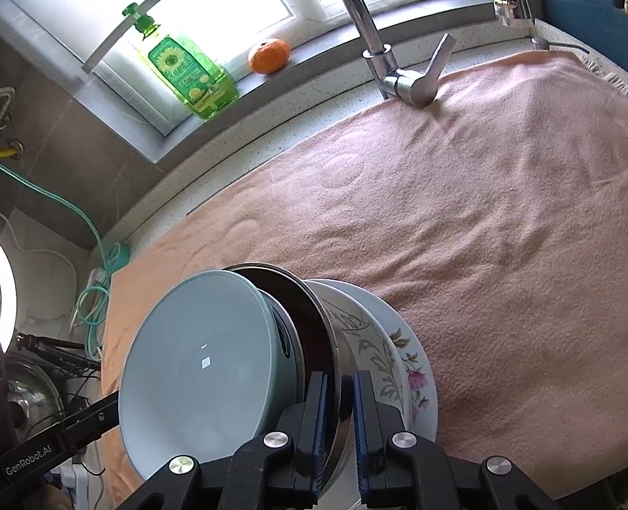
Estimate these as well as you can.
Input: For this image, determine the depth of point (279, 115). [cm] Number only.
Output: 52.0
Input: What is the distance between the camera and point (467, 345) (cm)? Number only.
Output: 18.8
Input: What distance separates point (411, 258) from the camera (cm)? Number only.
Output: 24.4
Input: How far is point (411, 258) located from point (467, 345) (cm)? Number only.
Output: 8.6
Input: What's farther from the viewpoint: point (248, 368) or point (475, 445)?
Output: point (475, 445)
Input: Find the real distance, not the image one, between point (248, 368) and point (279, 115). [cm] Number only.
Output: 50.6
Input: In this picture, how far from the camera is point (303, 127) (cm)? Number only.
Output: 49.7
